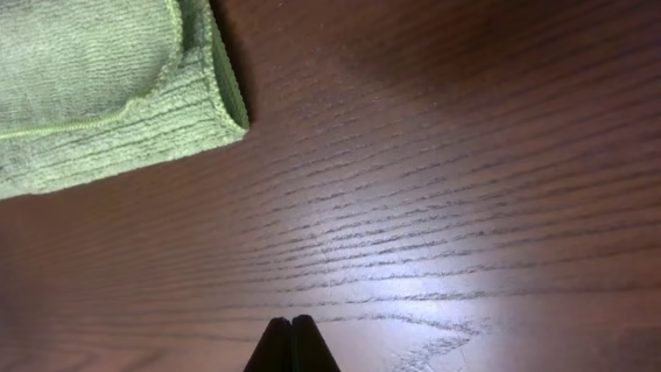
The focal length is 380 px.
How far is the fingertip position from the cloth @ (76, 90)?
Answer: About 161mm.
